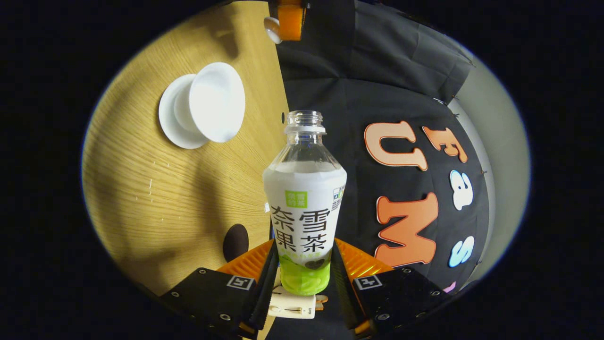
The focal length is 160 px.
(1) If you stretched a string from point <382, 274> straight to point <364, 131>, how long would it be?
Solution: 634 mm
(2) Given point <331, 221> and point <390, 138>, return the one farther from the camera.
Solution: Point <390, 138>
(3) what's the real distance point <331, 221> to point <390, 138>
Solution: 625 mm
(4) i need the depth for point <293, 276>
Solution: 106 mm
